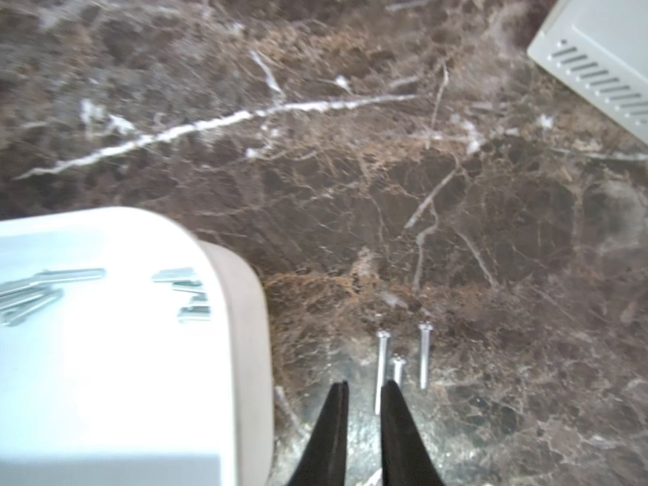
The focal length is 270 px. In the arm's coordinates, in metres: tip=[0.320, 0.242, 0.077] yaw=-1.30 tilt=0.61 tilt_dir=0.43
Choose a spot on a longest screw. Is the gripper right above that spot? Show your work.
Longest screw: pixel (381, 370)
Spot straight below the gripper: (372, 354)
Gap right in the image: about 0.005 m
Gap up in the image: about -0.008 m
Image right, in the arm's axes = (cos(yaw), sin(yaw)) = (cos(-1.30), sin(-1.30)) = (0.267, -0.964)
Image up, in the arm's axes = (-sin(yaw), cos(yaw)) = (0.964, 0.267)
Move = gap right * image right + gap up * image up = 0.005 * (0.267, -0.964) + (-0.008) * (0.964, 0.267) = (-0.006, -0.007) m
New position = tip + move = (0.320, 0.242) + (-0.006, -0.007) = (0.314, 0.235) m
Distance to move = sqrt((-0.006)^2 + (-0.007)^2) = 0.009 m
Lined up (within 0.02 m)? 0.009 < 0.02, so yes
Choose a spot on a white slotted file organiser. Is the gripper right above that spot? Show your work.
White slotted file organiser: pixel (646, 84)
Spot straight below the gripper: (372, 354)
Gap right in the image: about 0.134 m
Gap up in the image: about 0.129 m
Image right, in the arm's axes = (cos(yaw), sin(yaw)) = (cos(-1.30), sin(-1.30)) = (0.267, -0.964)
Image up, in the arm's axes = (-sin(yaw), cos(yaw)) = (0.964, 0.267)
Move = gap right * image right + gap up * image up = 0.134 * (0.267, -0.964) + 0.129 * (0.964, 0.267) = (0.160, -0.095) m
New position = tip + move = (0.320, 0.242) + (0.160, -0.095) = (0.480, 0.147) m
Distance to move = sqrt(0.160^2 + (-0.095)^2) = 0.186 m
Lined up (within 0.02 m)? 0.186 >= 0.02, so no
